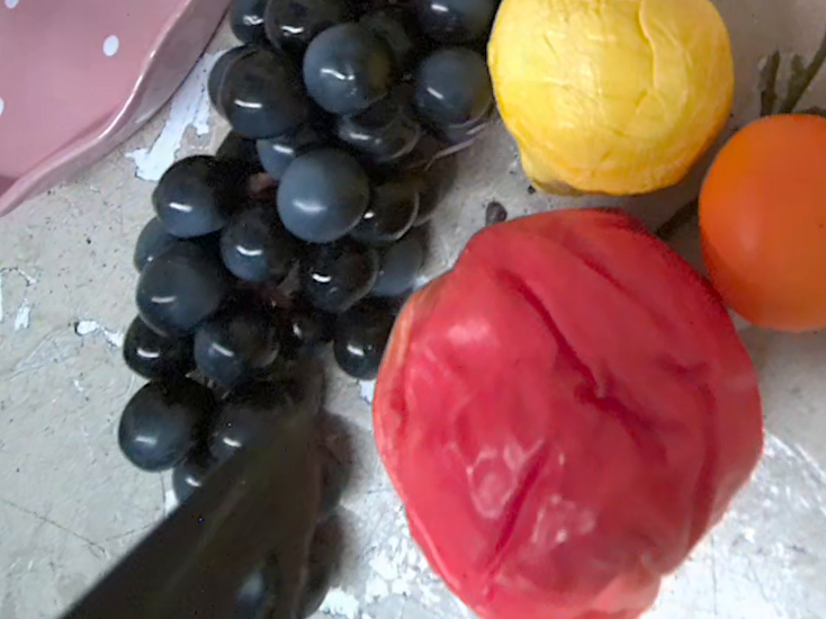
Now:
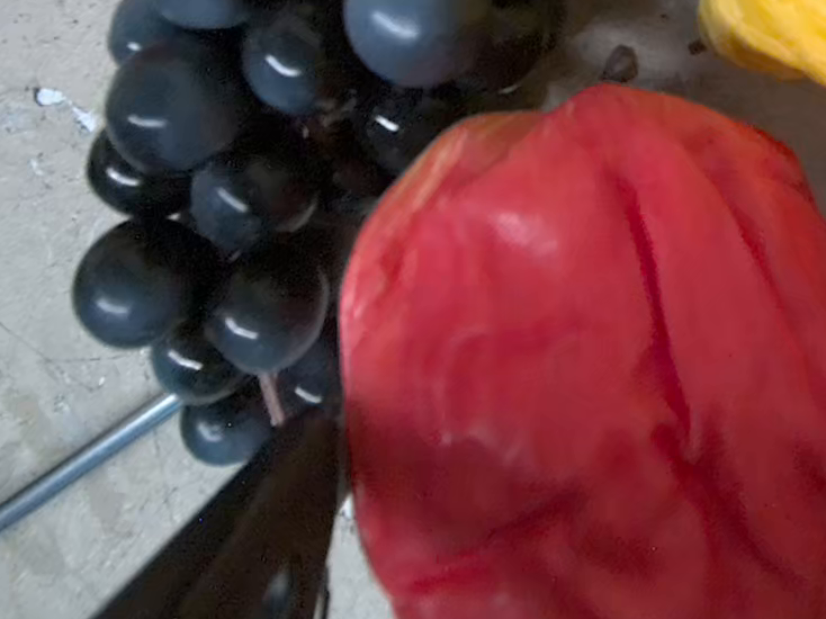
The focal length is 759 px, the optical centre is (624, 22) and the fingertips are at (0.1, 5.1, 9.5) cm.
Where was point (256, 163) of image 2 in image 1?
[235, 321]
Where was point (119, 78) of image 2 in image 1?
[143, 278]
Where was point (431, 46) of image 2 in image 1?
[330, 214]
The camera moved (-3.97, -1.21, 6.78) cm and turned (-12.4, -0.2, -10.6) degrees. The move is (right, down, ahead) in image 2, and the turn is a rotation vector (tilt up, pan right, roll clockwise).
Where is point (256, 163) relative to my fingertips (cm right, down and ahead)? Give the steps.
In image 1: (235, 321)
Lens distortion: small, but non-square pixels can throw off triangulation
Depth ≈ 11.4 cm
Right of the camera = (x − centre x) × depth / focal length = (256 − 624) × 11.4 / 759 = -5.5 cm
Down from the camera = (y − centre y) × depth / focal length = (163 − 22) × 11.4 / 759 = 2.1 cm
From the fingertips = (right, down, depth) − fingertips = (-5.5, 2.1, 11.4) − (0.1, 5.1, 9.5) = (-5.6, -3.0, 1.9) cm
Between the fingers? no
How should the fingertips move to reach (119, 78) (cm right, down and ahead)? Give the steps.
In image 1: (143, 278)
Lens distortion: small, but non-square pixels can throw off triangulation
Depth ≈ 10.4 cm
Right of the camera = (x − centre x) × depth / focal length = (119 − 624) × 10.4 / 759 = -6.9 cm
Down from the camera = (y − centre y) × depth / focal length = (78 − 22) × 10.4 / 759 = 0.8 cm
From the fingertips = (right, down, depth) − fingertips = (-6.9, 0.8, 10.4) − (0.1, 5.1, 9.5) = (-7.0, -4.3, 0.9) cm
Between the fingers? no
